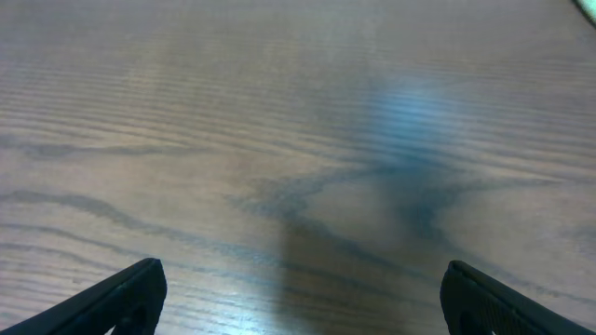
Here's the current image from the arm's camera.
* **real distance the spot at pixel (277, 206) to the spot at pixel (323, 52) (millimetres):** 138
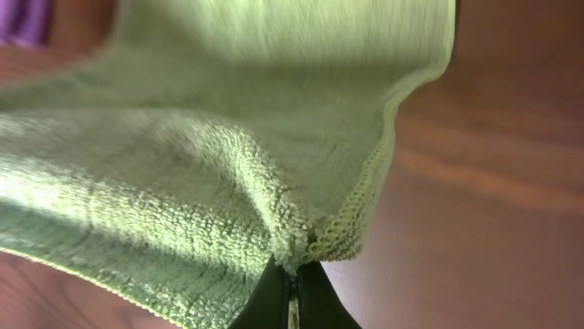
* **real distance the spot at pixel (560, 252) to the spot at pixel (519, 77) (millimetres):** 115
